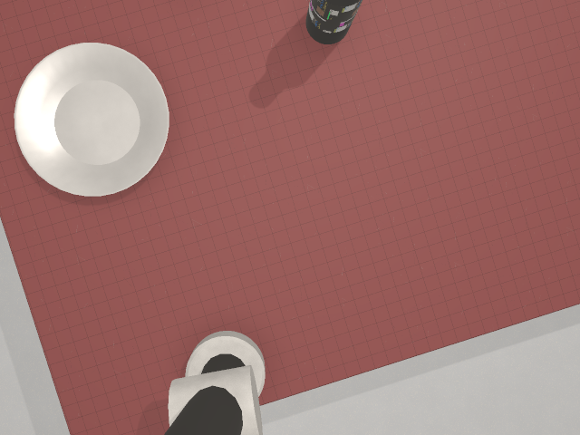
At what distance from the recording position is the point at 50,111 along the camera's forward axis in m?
0.596

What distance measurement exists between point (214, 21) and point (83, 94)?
0.201 m

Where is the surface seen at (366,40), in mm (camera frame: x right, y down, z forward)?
(104, -241, 627)

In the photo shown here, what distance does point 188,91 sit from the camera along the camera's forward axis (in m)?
0.613

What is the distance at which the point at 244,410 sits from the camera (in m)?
0.451

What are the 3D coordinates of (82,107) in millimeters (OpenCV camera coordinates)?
(-278, -147, 601)

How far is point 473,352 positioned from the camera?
1.322 metres

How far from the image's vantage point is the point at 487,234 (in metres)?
0.640

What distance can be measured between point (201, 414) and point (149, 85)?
416 mm

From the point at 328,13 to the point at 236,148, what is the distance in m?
0.204

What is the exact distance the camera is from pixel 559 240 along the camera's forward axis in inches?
25.44

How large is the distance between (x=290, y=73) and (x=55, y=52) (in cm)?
30.6

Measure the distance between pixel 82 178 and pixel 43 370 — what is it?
0.911 meters

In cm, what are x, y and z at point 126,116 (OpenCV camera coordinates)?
(-21.9, -13.5, 60.4)

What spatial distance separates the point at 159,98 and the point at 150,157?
7.8 cm

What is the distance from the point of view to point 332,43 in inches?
24.38

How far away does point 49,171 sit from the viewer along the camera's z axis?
1.919 feet

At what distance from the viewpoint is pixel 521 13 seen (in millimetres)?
639
